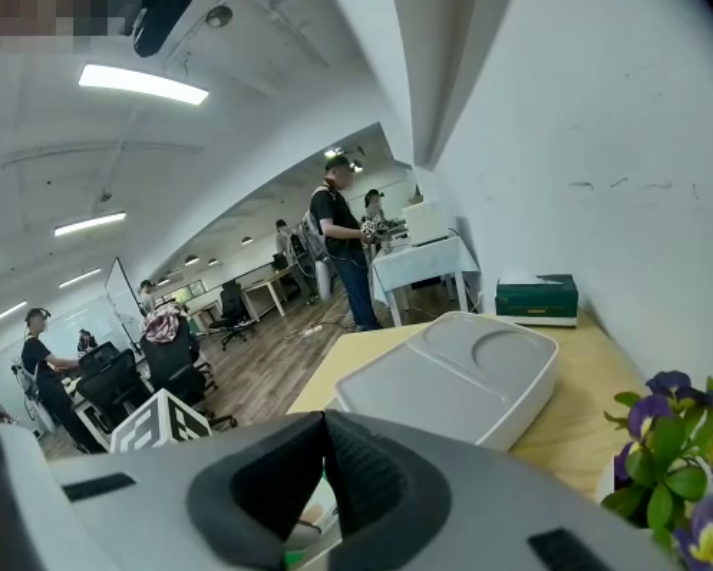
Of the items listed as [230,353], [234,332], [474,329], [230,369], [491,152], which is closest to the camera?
[474,329]

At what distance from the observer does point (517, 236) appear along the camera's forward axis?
2.137 feet

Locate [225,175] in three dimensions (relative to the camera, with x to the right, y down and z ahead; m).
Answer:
(-1.892, -1.701, 2.751)

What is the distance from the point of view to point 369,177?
175.23 inches

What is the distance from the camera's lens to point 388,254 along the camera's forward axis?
150.6 cm

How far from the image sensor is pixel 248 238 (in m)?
4.772

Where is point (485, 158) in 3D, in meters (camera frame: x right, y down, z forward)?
(0.478, -0.468, 0.702)

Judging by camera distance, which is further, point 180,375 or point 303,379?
point 303,379

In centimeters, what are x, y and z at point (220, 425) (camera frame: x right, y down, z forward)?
(-107.1, 111.2, 130.9)

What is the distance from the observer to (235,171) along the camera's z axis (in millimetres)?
2701

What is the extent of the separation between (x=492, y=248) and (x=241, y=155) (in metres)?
3.240

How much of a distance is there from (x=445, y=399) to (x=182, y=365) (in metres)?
1.778

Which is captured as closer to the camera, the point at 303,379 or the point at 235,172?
the point at 303,379

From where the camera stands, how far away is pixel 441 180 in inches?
70.94

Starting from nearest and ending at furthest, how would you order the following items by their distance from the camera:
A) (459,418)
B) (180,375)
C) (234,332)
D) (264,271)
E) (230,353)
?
(459,418), (180,375), (230,353), (234,332), (264,271)

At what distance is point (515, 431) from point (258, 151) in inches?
134.64

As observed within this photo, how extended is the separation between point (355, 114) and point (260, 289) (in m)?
3.310

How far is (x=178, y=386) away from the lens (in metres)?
1.085

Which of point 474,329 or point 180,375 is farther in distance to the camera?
point 180,375

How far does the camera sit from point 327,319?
2800 mm

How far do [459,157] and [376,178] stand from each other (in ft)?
12.385

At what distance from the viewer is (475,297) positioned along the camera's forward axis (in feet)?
5.116

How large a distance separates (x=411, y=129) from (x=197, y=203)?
3.507 meters
